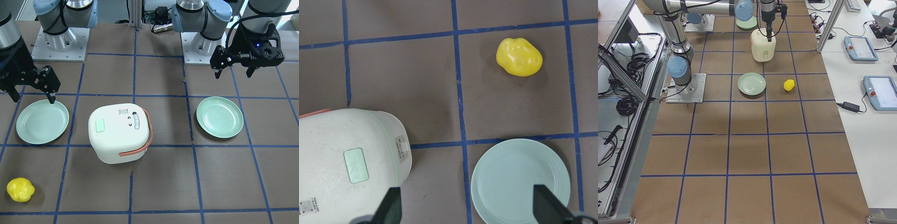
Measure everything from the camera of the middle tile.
The estimated length of the button at pixel x=355, y=165 is 45 millimeters.
The z-distance from the camera to the yellow pepper at pixel x=519, y=56 is 418 millimeters.
The yellow pepper at pixel x=519, y=56 has a width of 94 millimeters.
